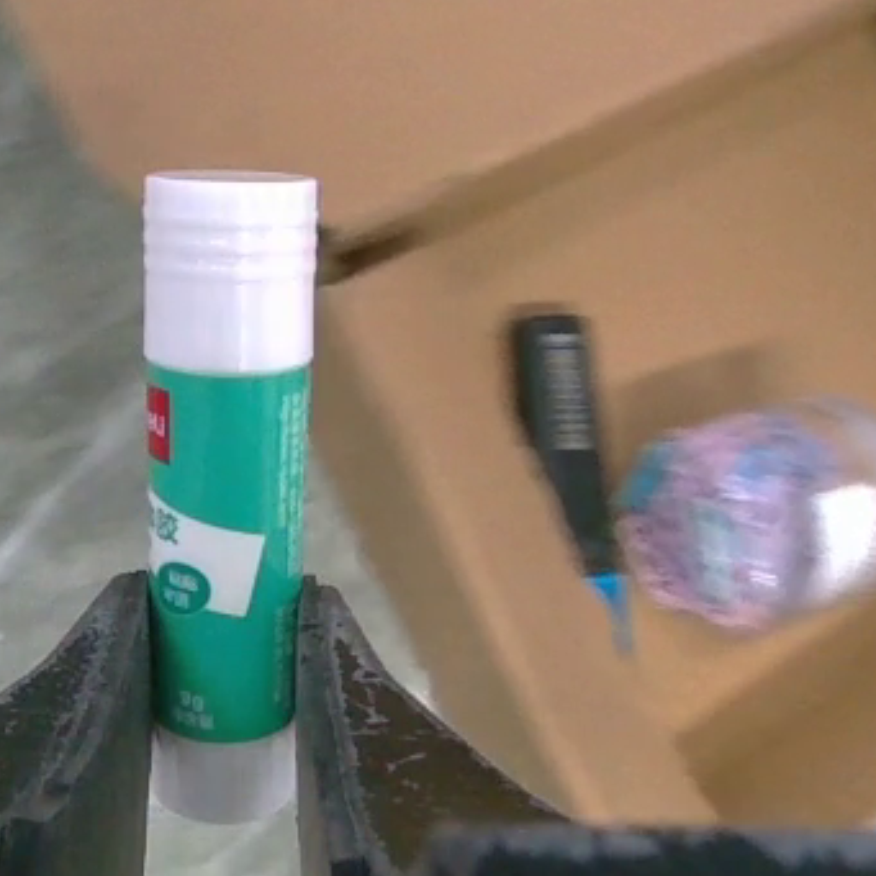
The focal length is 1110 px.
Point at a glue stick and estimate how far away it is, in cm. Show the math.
Location: (232, 222)
Edges: (150, 498), (301, 498)
Size in the image = 301 − 150 = 151 px
Physical size ≈ 1.7 cm
Depth = focal length × physical size / size in the image = 1110 × 1.7 / 151 = 12.5 cm
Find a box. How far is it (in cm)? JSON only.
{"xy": [694, 91], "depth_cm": 29.5}
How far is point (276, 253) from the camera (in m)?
0.117
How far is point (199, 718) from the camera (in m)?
0.095
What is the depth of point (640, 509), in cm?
31.3
